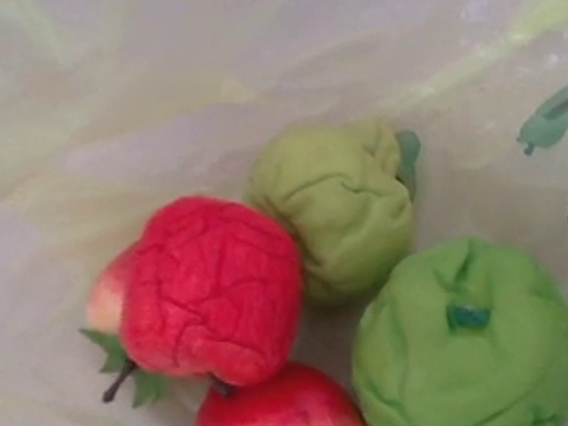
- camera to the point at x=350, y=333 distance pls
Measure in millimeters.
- Estimated at 284 millimeters.
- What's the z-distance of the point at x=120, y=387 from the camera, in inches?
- Roughly 12.5 inches from the viewpoint.
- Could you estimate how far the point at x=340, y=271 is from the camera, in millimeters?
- 260 millimeters or so.
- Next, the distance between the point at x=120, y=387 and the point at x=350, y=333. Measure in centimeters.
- approx 10.8 centimeters
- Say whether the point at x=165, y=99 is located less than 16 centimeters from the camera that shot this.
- No.
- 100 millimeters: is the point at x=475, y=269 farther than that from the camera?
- Yes.
